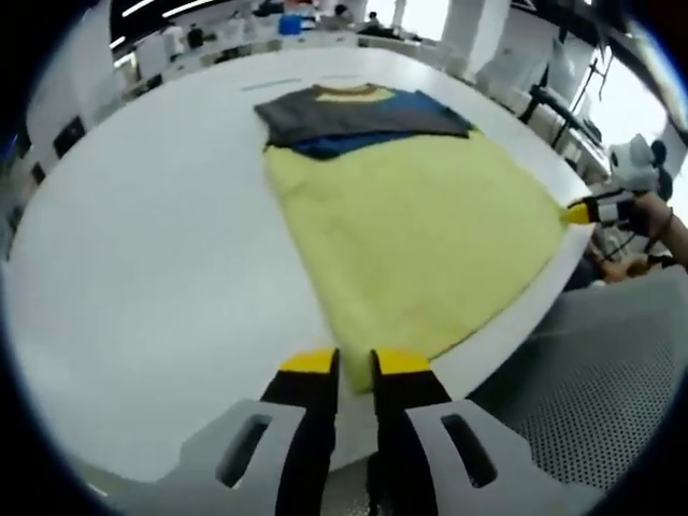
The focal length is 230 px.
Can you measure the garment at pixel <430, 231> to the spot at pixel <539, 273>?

~12.9cm

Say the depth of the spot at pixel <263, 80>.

38.0cm from the camera.

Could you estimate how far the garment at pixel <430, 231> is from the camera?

Approximately 18.0cm.

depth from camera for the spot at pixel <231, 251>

Its depth is about 15.2cm.

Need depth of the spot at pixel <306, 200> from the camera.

The depth is 18.4cm.

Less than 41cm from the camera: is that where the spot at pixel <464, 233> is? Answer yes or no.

Yes

